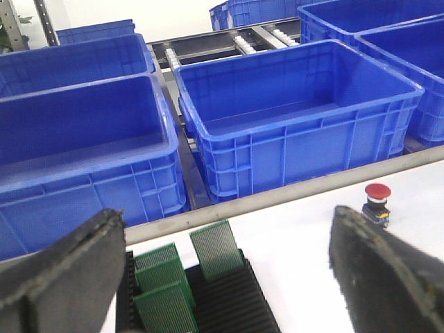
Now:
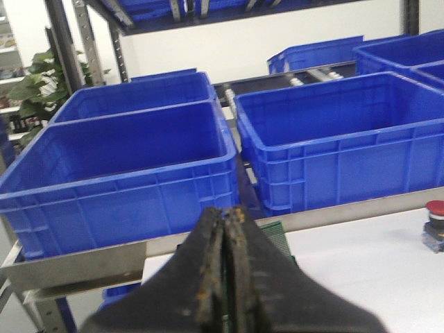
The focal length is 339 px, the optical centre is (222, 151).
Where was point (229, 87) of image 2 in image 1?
[169, 46]
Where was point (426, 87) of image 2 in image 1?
[368, 60]
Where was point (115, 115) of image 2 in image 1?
[37, 93]
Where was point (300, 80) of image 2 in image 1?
[244, 39]
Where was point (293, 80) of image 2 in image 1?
[237, 38]
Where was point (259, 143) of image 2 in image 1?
[204, 131]
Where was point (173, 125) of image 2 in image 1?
[108, 102]
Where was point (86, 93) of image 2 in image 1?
[1, 60]
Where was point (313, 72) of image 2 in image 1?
[257, 30]
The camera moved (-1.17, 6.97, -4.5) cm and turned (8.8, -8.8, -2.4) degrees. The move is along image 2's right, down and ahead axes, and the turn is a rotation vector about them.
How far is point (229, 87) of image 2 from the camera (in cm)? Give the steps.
Match in image 1: (169, 46)
Lens distortion: small
Corrected for the turn = (169, 46) rotated by (-8.8, 8.8, 2.4) degrees = (226, 101)
Disparity in y = 101 - 87 = 14 px
Pixels from centre = 101 - 151 = -50 px
Depth = (focal length · move down - pixels from centre · move ahead) / disparity = (339 · 6.97 - (-50) · (-4.5)) / 14 = (2362.83 - 225) / 14 = 2137.83 / 14 = 152.7 cm
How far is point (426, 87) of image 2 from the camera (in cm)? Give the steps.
Match in image 1: (368, 60)
Lens distortion: small
Corrected for the turn = (368, 60) rotated by (-8.8, 8.8, 2.4) degrees = (432, 116)
Disparity in y = 116 - 87 = 29 px
Pixels from centre = 116 - 151 = -35 px
Depth = (focal length · move down - pixels from centre · move ahead) / disparity = (339 · 6.97 - (-35) · (-4.5)) / 29 = (2362.83 - 157.5) / 29 = 2205.33 / 29 = 76.0 cm
